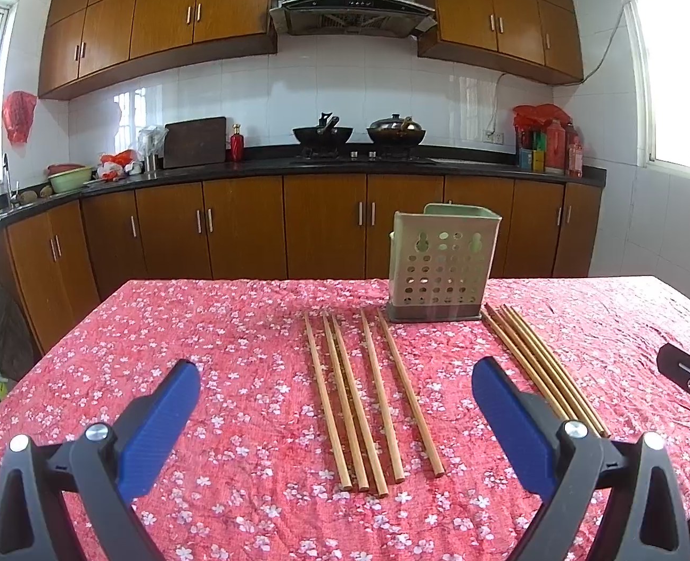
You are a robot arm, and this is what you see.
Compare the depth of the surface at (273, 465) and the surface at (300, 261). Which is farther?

The surface at (300, 261)

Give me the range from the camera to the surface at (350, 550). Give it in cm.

Approx. 15 cm

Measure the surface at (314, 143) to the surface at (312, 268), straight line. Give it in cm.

Approx. 64 cm

